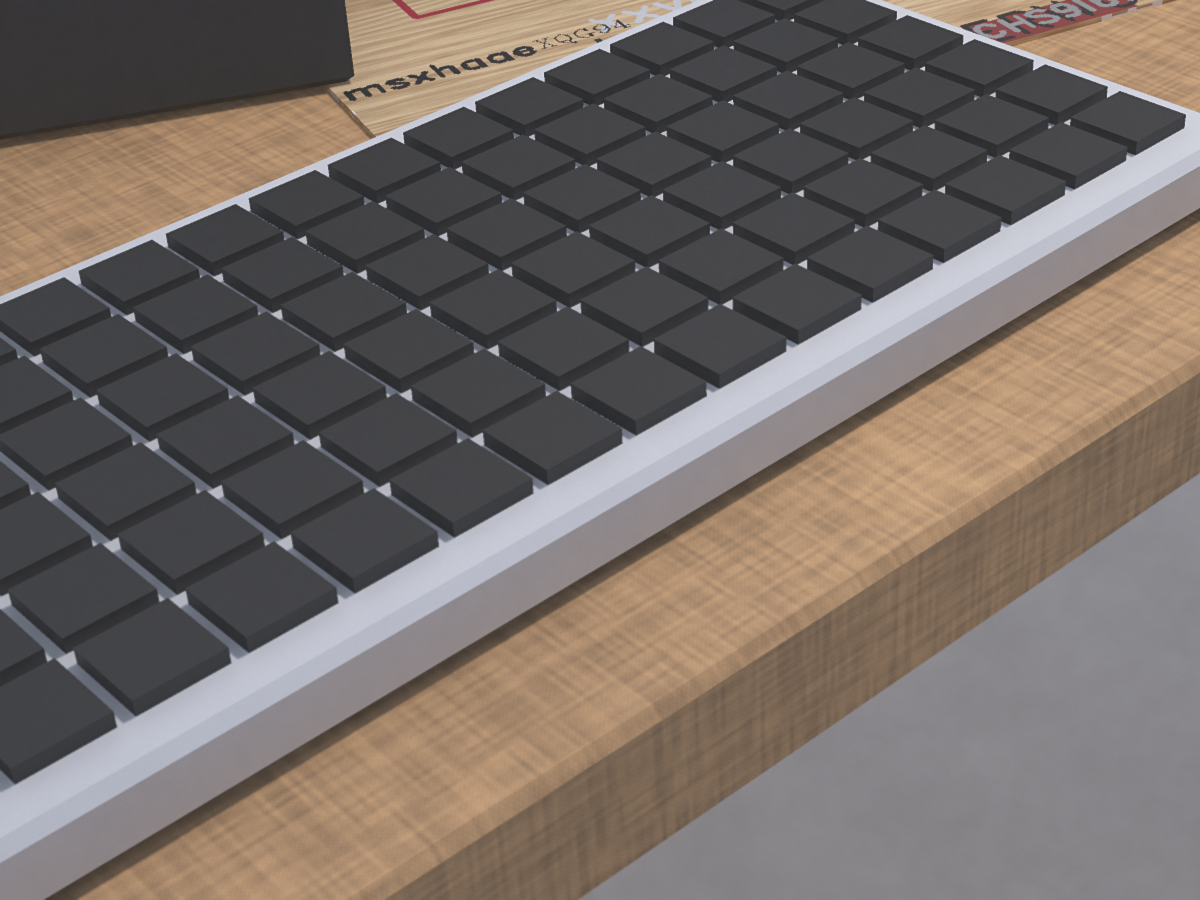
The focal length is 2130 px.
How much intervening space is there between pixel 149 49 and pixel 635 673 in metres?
0.224

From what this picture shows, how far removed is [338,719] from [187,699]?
0.077 ft

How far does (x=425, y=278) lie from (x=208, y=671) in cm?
10.7

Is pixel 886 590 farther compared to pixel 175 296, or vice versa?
pixel 175 296

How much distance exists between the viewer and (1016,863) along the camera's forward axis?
118.3cm

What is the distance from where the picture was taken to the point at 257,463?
0.341 m

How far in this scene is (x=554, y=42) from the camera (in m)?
0.508

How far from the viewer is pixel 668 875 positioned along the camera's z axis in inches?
46.82

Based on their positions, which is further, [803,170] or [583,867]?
[803,170]

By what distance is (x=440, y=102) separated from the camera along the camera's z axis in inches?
19.08

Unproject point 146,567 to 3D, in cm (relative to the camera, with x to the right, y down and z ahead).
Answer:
(-6.9, 1.8, 32.4)

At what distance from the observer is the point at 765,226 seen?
0.395 metres

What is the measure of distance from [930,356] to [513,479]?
88 millimetres

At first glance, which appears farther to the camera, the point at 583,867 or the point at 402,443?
the point at 402,443

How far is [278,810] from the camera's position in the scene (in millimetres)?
302

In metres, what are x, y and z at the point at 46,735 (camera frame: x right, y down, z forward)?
(-0.075, 0.039, 0.291)

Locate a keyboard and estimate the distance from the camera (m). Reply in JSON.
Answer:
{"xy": [498, 371], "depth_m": 0.360}

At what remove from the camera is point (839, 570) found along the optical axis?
0.340 metres
